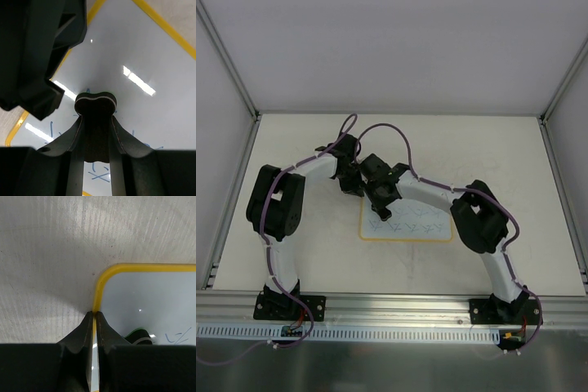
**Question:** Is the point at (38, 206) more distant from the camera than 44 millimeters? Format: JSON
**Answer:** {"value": true}

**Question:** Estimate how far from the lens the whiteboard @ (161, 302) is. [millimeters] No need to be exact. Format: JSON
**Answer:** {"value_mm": 175}

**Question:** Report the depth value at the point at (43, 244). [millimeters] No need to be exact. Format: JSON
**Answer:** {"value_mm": 110}

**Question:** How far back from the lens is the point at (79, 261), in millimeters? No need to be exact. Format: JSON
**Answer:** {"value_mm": 126}

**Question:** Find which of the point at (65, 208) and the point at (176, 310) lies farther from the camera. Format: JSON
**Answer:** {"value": "point at (176, 310)"}

